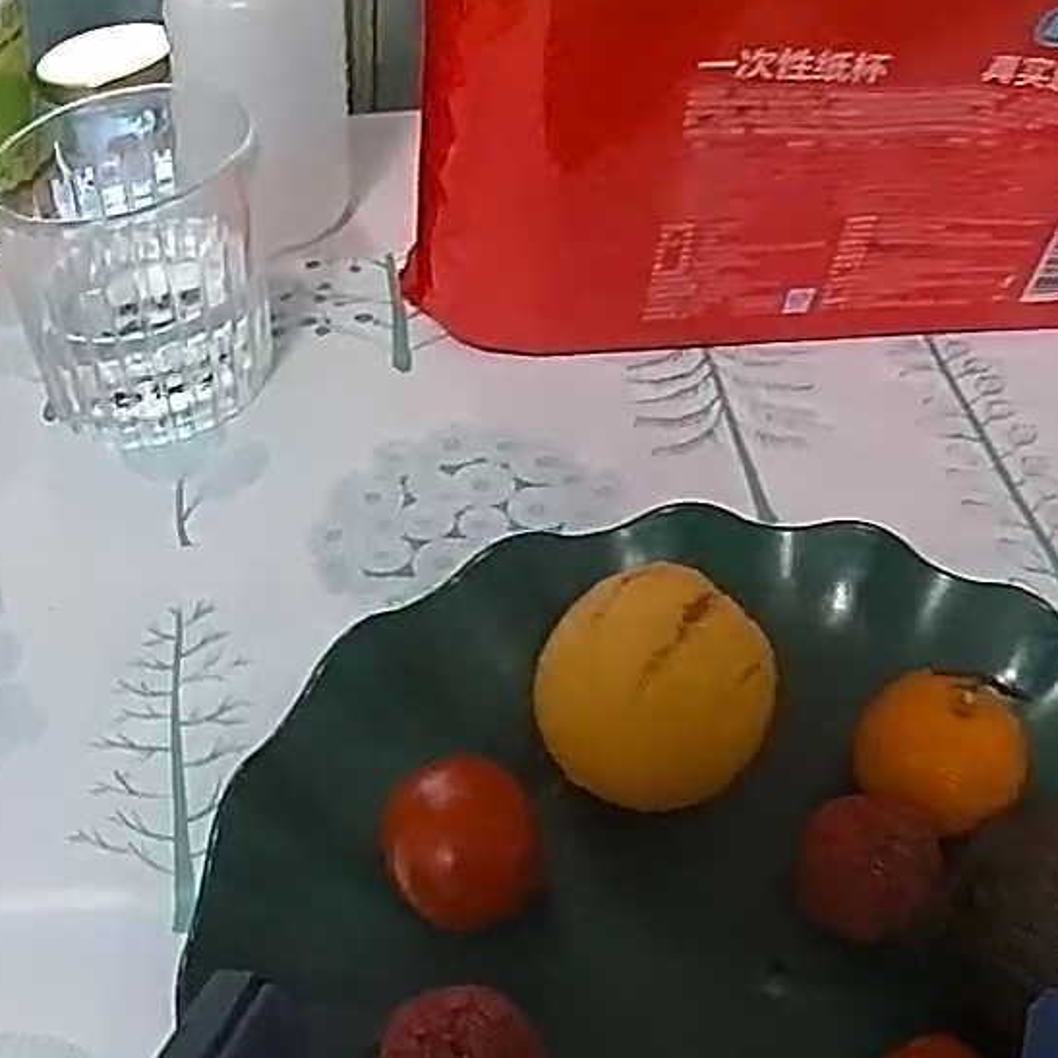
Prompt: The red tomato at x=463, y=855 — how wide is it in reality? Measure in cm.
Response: ~3.2 cm

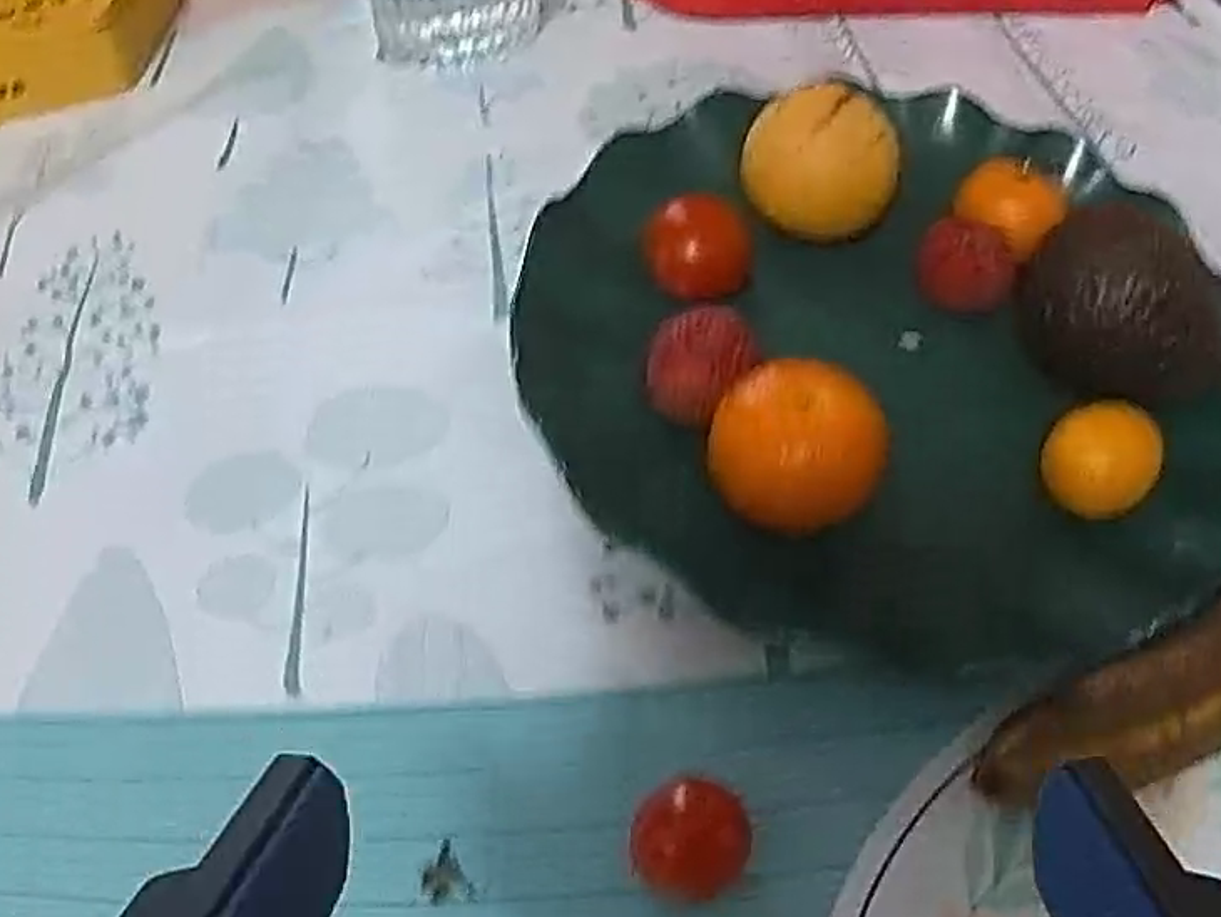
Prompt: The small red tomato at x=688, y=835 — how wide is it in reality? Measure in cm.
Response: ~2.6 cm

